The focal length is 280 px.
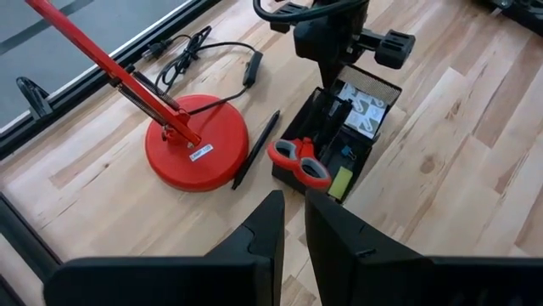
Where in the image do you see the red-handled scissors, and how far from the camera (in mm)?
[299,161], 318 mm

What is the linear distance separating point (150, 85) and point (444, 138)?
0.446 m

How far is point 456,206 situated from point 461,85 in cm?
22.6

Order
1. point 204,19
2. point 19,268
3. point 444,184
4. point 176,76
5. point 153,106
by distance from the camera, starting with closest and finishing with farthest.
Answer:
point 153,106 < point 19,268 < point 444,184 < point 176,76 < point 204,19

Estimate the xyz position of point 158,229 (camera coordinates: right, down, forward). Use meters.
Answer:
(-0.156, 0.101, 0.371)

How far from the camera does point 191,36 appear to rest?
0.485 m

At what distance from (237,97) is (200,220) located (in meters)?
0.203

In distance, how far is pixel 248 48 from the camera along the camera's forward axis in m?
0.485

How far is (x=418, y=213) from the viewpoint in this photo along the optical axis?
0.401 metres

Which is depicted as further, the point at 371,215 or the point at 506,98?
the point at 506,98

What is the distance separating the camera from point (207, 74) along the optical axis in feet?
1.518

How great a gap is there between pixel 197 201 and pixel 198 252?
7.0 cm

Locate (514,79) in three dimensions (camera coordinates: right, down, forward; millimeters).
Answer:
(445, -140, 502)

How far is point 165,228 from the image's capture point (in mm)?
372

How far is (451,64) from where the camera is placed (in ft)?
1.660

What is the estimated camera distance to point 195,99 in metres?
0.416

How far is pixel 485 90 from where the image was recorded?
0.489 metres

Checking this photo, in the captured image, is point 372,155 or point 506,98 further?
point 506,98
